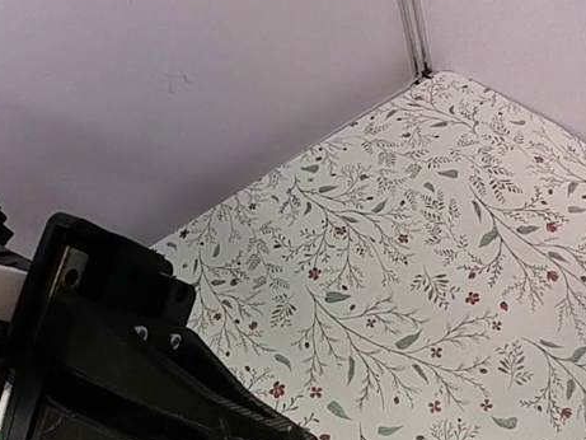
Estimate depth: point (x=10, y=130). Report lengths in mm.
~534mm

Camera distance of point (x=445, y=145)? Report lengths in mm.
~653mm

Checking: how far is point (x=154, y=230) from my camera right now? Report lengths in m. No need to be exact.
~0.76m

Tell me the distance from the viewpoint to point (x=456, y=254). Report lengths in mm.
~521mm

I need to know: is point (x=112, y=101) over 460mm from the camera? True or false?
true

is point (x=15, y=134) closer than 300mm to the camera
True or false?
false

